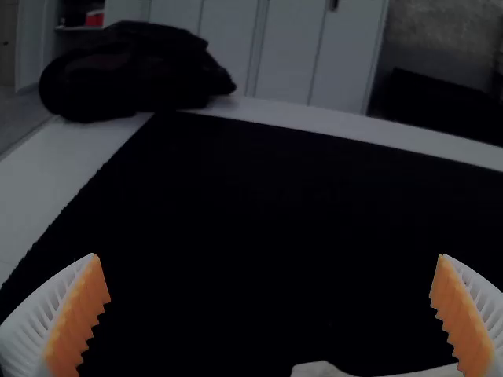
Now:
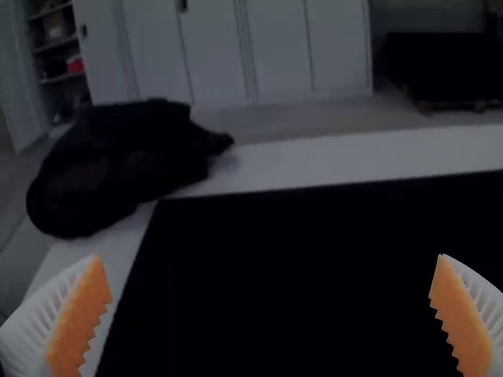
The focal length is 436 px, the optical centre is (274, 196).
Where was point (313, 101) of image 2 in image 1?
hidden
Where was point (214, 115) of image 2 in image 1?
hidden
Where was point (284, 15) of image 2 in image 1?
[301, 25]
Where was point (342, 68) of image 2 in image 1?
[341, 90]
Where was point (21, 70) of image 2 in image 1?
[43, 11]
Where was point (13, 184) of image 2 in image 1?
[5, 115]
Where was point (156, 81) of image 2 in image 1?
hidden
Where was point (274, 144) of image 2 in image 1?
[271, 101]
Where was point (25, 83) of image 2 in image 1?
[43, 25]
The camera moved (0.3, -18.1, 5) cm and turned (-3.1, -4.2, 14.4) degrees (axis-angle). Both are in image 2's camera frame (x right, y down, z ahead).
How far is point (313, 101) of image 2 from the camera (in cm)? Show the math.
In image 1: hidden, so can't triangulate
Depth by eye ≈ 350.6 cm
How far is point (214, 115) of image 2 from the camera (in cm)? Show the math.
In image 1: hidden, so can't triangulate
Depth by eye ≈ 350.3 cm
